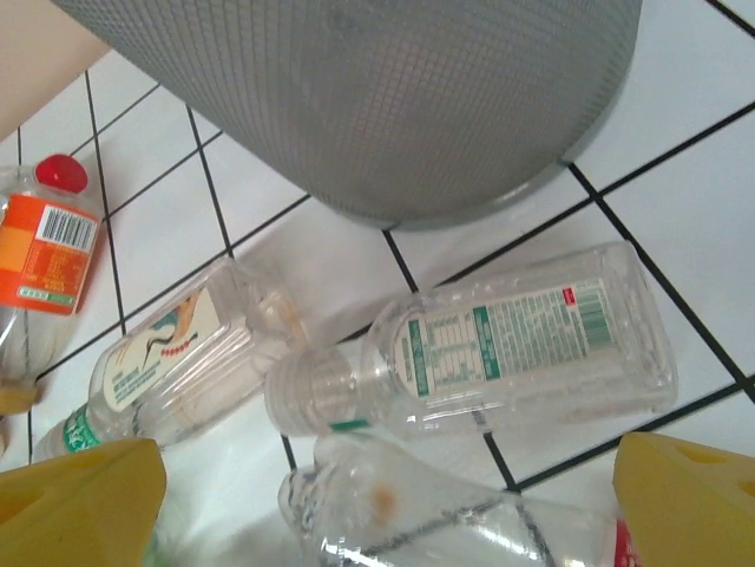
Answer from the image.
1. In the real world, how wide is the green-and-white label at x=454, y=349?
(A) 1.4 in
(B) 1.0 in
B
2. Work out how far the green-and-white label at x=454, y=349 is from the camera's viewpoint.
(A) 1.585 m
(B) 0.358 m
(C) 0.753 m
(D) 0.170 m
D
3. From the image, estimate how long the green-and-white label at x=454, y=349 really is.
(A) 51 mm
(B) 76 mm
B
